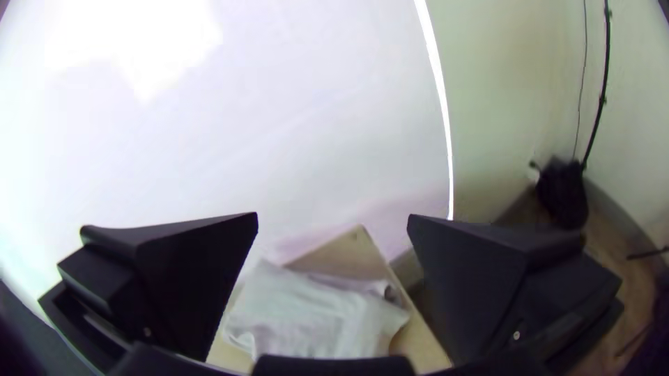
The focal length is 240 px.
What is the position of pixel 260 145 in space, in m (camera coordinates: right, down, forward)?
(-0.108, -0.020, 0.343)

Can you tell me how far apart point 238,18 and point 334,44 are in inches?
5.48

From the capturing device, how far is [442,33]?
1.206 ft

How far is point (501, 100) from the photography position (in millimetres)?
515

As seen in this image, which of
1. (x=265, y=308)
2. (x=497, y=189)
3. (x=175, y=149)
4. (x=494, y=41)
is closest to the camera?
(x=175, y=149)

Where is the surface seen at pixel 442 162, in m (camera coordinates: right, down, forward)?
(0.255, 0.009, 0.522)

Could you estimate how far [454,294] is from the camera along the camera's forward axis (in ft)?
0.213

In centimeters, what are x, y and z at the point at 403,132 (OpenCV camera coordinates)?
(13.2, -4.9, 43.5)

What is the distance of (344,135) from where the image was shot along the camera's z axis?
0.390m

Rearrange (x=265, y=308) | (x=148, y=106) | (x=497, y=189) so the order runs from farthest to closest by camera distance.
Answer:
1. (x=497, y=189)
2. (x=265, y=308)
3. (x=148, y=106)

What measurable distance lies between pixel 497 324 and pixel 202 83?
346 mm

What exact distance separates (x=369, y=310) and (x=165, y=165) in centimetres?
35.5

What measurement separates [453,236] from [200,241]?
82mm

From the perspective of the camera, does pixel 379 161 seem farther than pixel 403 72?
Yes

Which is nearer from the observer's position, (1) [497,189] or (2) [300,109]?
(2) [300,109]

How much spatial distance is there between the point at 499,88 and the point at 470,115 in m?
0.132

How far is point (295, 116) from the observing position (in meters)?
0.344

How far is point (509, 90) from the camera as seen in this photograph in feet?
1.675

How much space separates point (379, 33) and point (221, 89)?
245 millimetres

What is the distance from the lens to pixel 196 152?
308mm

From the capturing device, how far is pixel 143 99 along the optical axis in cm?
24.1

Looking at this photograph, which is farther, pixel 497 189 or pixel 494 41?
pixel 497 189

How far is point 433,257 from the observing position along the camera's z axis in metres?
0.083
